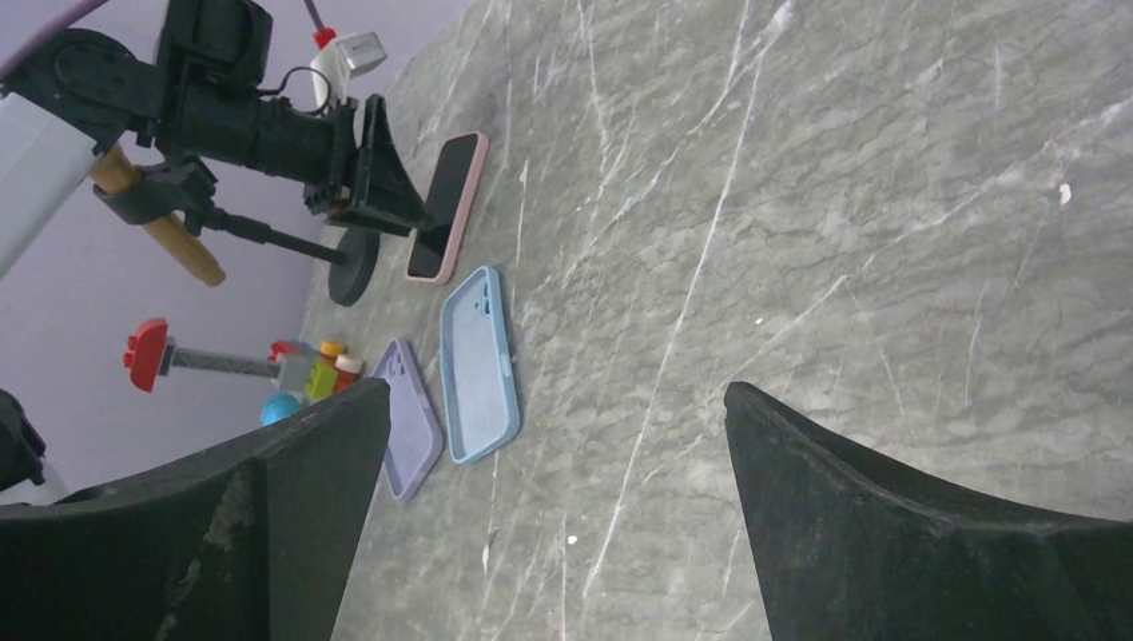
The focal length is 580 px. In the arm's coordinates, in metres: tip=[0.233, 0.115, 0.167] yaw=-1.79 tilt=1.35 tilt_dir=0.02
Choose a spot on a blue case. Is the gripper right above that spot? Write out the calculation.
Blue case: pixel (481, 403)
Going straight down, the gripper lands at: (833, 456)
Gap right in the picture ≈ -0.261 m
Gap up in the picture ≈ 0.067 m
Picture right, in the arm's axes = (cos(yaw), sin(yaw)) = (cos(-1.79), sin(-1.79)) = (-0.217, -0.976)
Picture up, in the arm's axes = (-sin(yaw), cos(yaw)) = (0.976, -0.217)
Move = gap right · picture right + gap up · picture up = -0.261 · (-0.217, -0.976) + 0.067 · (0.976, -0.217) = (0.122, 0.240) m
Target = tip + move = (0.233, 0.115) + (0.122, 0.240) = (0.355, 0.355) m
Distance to move = √(0.122² + 0.240²) = 0.269 m
Lined up (within 0.02 m)? 0.269 ≥ 0.02, so no
